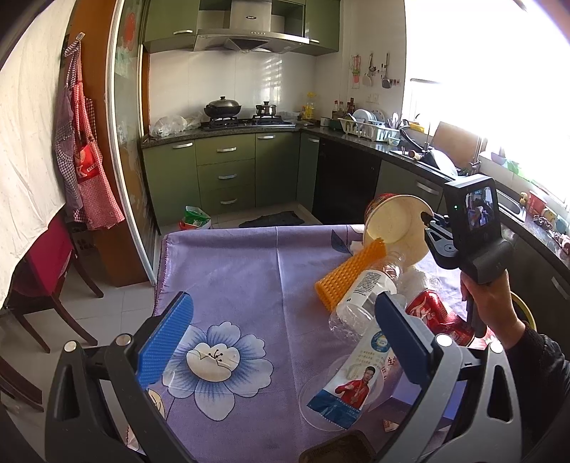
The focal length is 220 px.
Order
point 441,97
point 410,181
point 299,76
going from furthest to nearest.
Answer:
1. point 299,76
2. point 441,97
3. point 410,181

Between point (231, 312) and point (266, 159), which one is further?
point (266, 159)

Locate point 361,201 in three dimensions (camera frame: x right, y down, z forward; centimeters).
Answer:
(49.2, -20.5, 131.2)

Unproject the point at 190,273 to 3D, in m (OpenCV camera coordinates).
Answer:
(-0.165, 0.071, 0.360)

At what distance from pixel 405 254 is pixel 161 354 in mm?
350

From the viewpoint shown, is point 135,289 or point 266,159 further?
point 266,159

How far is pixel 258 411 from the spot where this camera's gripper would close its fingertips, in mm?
173

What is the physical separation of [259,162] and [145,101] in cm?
121.9

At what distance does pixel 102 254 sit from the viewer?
100.8 cm

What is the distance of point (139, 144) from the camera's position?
4.214ft

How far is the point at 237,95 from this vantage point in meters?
1.804

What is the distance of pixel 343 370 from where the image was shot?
0.489 ft

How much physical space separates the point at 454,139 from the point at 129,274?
2307mm

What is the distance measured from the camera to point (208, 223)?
1480 millimetres

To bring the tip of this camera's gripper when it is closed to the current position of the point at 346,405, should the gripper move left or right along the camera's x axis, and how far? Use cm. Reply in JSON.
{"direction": "right", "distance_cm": 4.8}

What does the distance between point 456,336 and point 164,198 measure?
1822 mm

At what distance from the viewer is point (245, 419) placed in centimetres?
17.2

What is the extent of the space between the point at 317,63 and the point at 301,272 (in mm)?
2525

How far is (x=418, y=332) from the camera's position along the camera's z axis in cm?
7.0

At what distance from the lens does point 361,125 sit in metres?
1.424

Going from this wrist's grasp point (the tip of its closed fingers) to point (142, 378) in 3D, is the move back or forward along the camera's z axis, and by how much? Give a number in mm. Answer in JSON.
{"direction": "back", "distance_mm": 76}

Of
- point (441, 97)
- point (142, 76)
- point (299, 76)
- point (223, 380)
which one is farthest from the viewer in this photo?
point (299, 76)

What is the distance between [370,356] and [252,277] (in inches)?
9.88

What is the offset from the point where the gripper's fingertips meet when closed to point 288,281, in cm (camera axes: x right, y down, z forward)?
(0.8, 4.5, 23.1)

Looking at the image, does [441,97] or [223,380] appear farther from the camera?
[441,97]

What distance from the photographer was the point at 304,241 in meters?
0.442

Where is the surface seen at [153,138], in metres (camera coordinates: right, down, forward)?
(-1.015, -0.747, 1.378)
